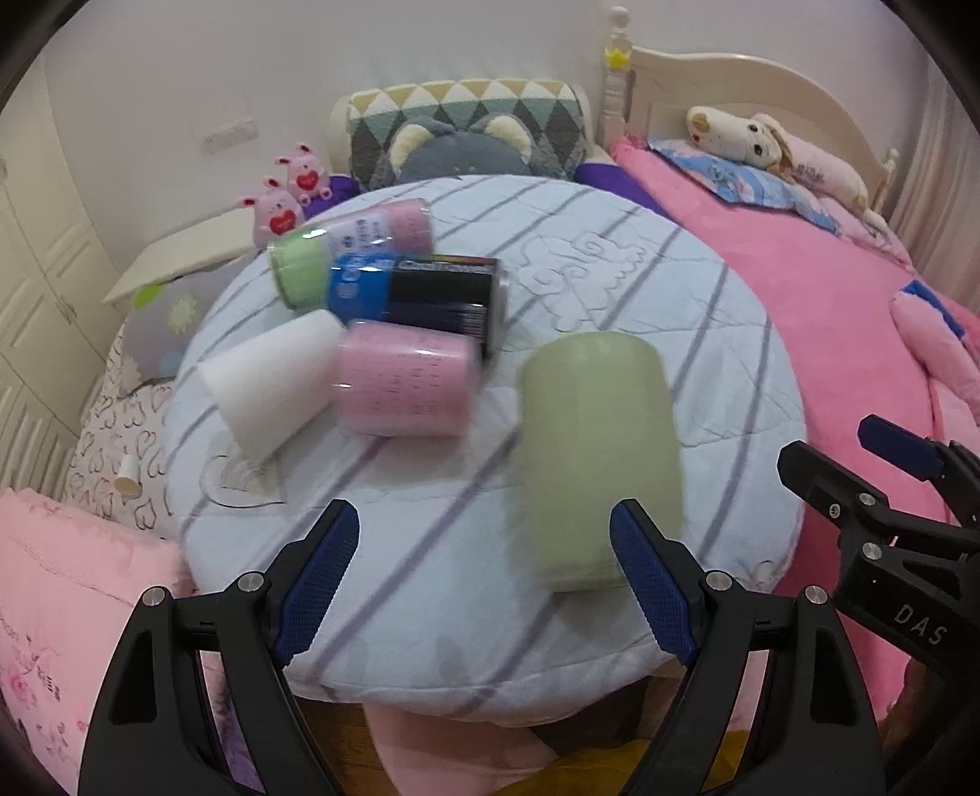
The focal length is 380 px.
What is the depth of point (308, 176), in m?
0.711
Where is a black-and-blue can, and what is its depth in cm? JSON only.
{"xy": [428, 294], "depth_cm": 21.2}
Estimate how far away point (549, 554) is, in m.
0.137
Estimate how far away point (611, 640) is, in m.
0.145
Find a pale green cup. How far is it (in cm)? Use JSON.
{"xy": [596, 453], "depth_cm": 14.1}
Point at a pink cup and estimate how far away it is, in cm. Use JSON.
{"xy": [408, 380], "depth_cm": 17.9}
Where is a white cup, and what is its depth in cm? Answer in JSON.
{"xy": [276, 380], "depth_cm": 17.6}
